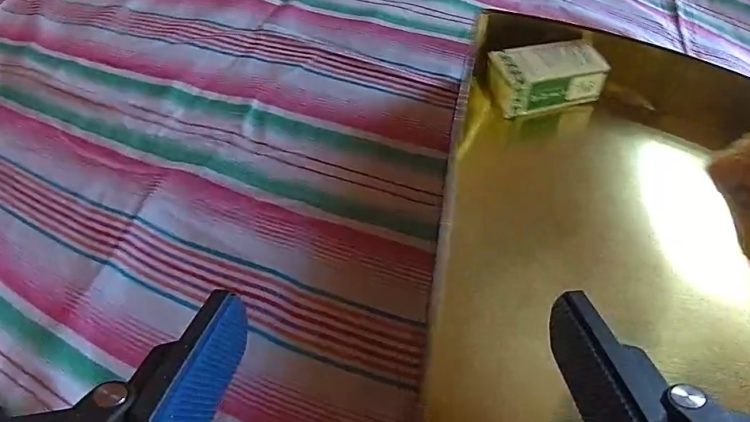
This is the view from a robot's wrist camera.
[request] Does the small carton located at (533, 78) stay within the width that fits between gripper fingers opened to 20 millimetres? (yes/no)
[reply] no
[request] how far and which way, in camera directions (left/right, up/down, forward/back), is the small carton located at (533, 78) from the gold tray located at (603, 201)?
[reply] 41 millimetres to the left, then 72 millimetres up, then 9 millimetres forward
